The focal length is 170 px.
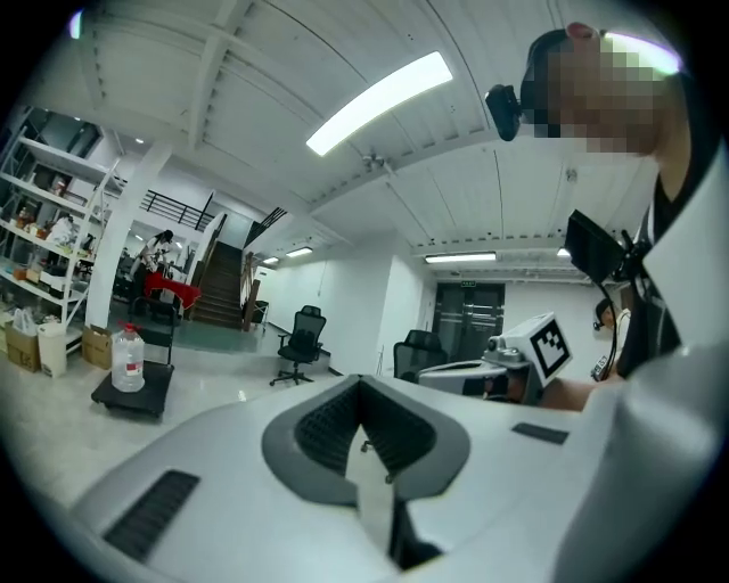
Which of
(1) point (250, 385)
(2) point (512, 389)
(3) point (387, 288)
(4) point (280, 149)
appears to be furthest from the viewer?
(3) point (387, 288)

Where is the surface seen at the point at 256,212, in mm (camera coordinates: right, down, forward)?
(-5450, -4162, 7666)

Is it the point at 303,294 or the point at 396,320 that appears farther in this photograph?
the point at 303,294

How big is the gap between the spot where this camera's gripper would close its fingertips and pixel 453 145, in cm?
191.4

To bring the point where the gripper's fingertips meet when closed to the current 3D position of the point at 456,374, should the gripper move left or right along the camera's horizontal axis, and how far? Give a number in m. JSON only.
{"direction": "right", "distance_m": 0.101}

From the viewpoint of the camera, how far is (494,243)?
2513 millimetres

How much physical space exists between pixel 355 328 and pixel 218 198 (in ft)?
30.705

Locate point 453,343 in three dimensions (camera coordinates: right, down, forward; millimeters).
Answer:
(2493, 1387, 4256)

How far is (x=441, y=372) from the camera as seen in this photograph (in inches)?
7.49

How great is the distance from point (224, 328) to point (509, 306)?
6.750 meters

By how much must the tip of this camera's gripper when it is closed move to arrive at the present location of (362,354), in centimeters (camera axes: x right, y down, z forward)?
(0.5, 101.1, 272.3)

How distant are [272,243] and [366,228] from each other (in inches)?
113.16

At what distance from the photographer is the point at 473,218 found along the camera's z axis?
86.16 inches

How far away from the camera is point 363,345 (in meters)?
2.873

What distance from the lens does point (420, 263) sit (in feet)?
12.850

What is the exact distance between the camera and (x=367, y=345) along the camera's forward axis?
282.8cm

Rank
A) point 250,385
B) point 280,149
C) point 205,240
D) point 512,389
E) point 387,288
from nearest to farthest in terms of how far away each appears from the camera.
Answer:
point 512,389 → point 280,149 → point 250,385 → point 387,288 → point 205,240

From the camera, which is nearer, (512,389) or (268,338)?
(512,389)

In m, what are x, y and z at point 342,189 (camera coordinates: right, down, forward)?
(-0.271, -1.418, 2.158)

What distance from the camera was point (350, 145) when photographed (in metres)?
1.510

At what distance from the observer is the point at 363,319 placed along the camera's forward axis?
3015 millimetres

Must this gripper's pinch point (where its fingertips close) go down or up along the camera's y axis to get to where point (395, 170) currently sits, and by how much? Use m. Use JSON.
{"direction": "up", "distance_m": 1.328}

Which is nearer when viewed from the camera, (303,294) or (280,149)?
(280,149)

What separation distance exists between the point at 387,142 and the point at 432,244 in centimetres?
225.1

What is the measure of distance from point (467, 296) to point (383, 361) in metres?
3.154

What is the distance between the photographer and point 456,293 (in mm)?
4568

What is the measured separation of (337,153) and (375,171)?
0.483 metres
